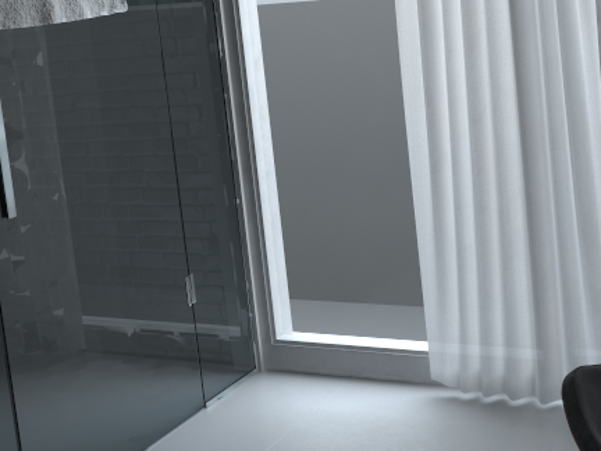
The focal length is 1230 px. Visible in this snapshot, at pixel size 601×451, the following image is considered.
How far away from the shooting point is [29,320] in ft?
10.6

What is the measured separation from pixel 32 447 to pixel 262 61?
1482 mm

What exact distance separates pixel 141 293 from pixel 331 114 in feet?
2.81

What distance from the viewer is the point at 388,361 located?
404cm

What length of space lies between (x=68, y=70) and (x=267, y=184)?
3.32 ft

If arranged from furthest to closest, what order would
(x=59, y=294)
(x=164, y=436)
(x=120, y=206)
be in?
(x=164, y=436), (x=120, y=206), (x=59, y=294)

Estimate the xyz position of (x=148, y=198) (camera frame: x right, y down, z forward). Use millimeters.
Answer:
(-458, -83, 3692)

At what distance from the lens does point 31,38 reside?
10.5 feet

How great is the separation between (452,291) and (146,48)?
119cm

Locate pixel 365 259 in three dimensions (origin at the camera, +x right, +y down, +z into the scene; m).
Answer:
(0.21, 0.11, 4.06)

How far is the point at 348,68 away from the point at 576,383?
5.06ft

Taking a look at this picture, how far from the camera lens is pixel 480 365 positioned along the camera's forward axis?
151 inches

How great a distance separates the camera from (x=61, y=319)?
11.0 ft

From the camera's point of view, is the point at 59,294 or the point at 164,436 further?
the point at 164,436

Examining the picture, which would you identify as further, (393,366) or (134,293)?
(393,366)

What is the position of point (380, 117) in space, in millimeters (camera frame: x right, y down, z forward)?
(254, -344, 3899)

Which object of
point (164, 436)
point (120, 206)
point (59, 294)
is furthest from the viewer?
point (164, 436)

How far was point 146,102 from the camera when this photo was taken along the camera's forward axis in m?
3.67

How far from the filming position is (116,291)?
3567 millimetres

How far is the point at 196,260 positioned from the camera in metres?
3.93

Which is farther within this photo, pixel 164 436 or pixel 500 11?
pixel 164 436

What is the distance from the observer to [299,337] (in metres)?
4.24

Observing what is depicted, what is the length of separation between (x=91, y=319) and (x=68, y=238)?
9.9 inches
